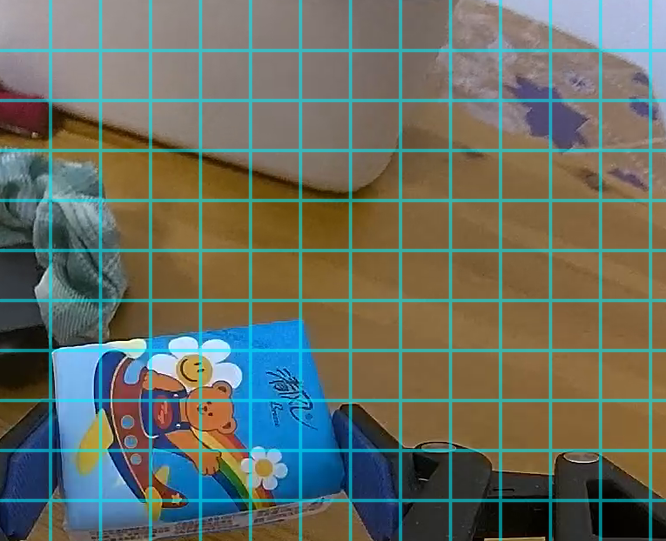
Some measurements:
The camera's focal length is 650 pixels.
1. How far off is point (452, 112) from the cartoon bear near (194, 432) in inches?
12.5 inches.
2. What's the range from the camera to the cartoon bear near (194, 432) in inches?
4.7 inches.
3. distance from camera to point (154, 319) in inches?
9.7 inches.
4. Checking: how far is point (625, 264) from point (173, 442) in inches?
11.8 inches.
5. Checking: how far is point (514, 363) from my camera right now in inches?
10.9 inches.
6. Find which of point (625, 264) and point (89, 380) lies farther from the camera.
Point (625, 264).
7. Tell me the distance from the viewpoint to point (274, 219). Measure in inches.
11.7 inches.
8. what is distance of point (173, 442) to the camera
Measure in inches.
4.6 inches.
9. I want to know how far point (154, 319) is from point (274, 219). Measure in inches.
3.1 inches.
